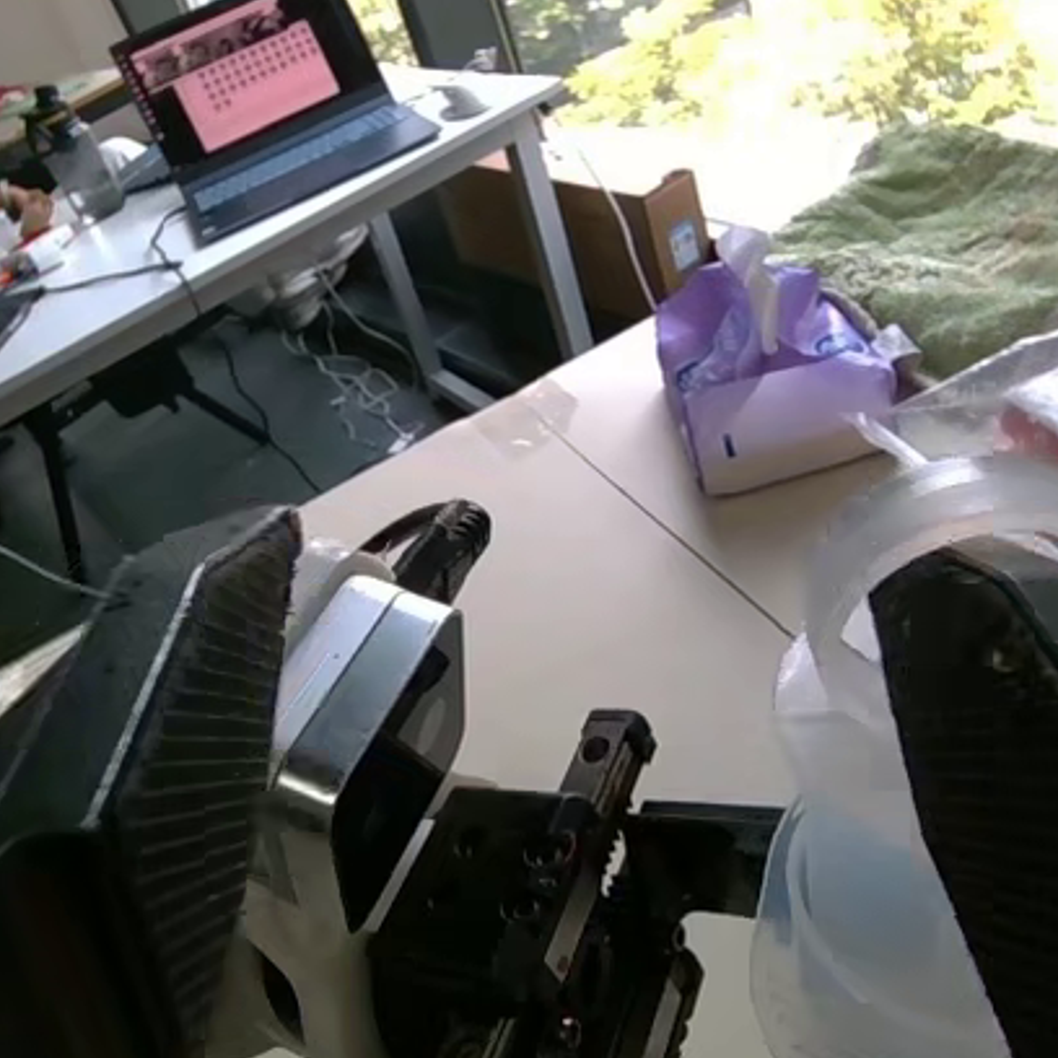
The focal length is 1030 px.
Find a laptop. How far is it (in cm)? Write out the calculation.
Pixel: (263, 97)
Edges: (158, 147), (367, 49)
Span in the image = sqrt((367 - 158)^2 + (147 - 49)^2) = 231 px
True span ≈ 32.7 cm
Distance from the camera = focal length * true span / span in the image = 1030 * 32.7 / 231 = 145.8 cm
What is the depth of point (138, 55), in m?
1.407
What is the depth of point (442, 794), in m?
0.183
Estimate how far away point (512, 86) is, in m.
1.378
